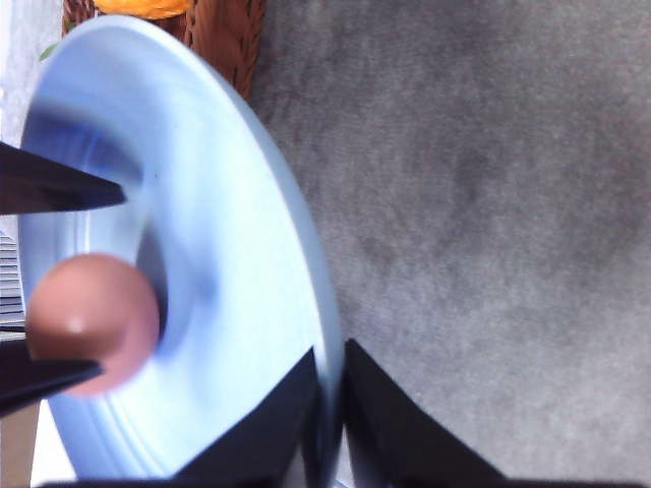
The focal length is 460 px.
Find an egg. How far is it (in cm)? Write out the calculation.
Location: (94, 307)
Edges: (45, 276), (141, 365)
Size in the image = √((141 - 45)² + (365 - 276)²) = 131 px
Physical size ≈ 5.0 cm
Depth = focal length · physical size / size in the image = 460 · 5.0 / 131 = 17.6 cm
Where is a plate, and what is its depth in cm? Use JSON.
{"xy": [129, 109], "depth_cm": 17.1}
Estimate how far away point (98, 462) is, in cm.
19.4
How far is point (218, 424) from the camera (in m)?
0.165
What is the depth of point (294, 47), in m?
0.278
